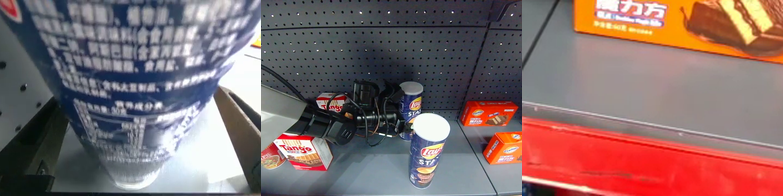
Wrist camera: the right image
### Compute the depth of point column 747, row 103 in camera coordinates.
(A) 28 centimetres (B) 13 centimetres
A

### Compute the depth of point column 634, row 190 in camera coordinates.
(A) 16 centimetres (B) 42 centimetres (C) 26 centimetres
C

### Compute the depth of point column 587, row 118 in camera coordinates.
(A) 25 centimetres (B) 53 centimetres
A

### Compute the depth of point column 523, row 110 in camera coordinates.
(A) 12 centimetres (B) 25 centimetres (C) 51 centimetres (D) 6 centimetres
B

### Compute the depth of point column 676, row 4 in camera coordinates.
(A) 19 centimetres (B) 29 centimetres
B

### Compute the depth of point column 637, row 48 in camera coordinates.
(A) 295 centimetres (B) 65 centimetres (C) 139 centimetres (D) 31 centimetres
D

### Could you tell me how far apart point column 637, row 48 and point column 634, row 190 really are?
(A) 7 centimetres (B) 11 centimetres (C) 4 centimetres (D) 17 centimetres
B

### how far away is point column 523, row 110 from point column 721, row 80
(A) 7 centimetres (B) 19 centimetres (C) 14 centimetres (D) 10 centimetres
C

